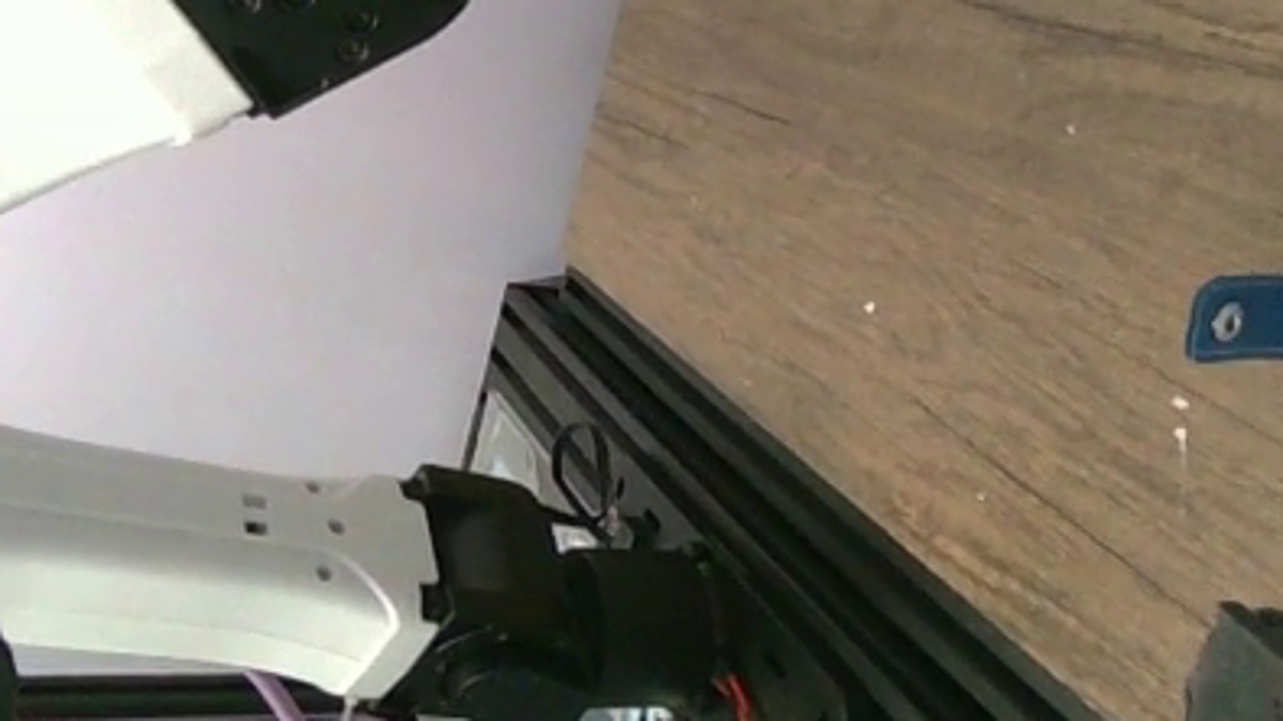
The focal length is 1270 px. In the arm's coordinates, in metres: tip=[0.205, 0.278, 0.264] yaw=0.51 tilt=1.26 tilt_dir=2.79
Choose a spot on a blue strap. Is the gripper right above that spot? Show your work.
Blue strap: pixel (1248, 319)
Going straight down, the gripper lands: right of the image
Error right in the image ≈ -0.103 m
Error up in the image ≈ 0.088 m
Image right, in the arm's axes = (cos(yaw), sin(yaw)) = (cos(0.51), sin(0.51)) = (0.873, 0.488)
Image up, in the arm's axes = (-sin(yaw), cos(yaw)) = (-0.488, 0.873)
Move = error right · image right + error up · image up = -0.103 · (0.873, 0.488) + 0.088 · (-0.488, 0.873) = (-0.133, 0.027) m
New position = tip + move = (0.205, 0.278) + (-0.133, 0.027) = (0.072, 0.305) m
Distance to move = √((-0.133)² + 0.027²) = 0.136 m
Lined up (within 0.02 m)? 0.136 ≥ 0.02, so no
